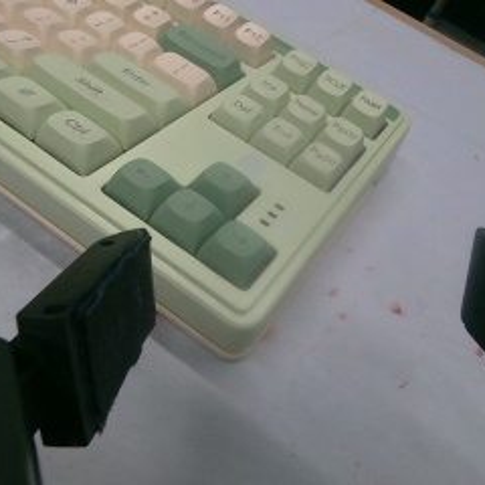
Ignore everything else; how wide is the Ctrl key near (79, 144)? Approx. 23 millimetres.
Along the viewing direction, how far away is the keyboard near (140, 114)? Approx. 157 millimetres.
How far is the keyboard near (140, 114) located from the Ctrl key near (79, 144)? Approx. 26 millimetres.
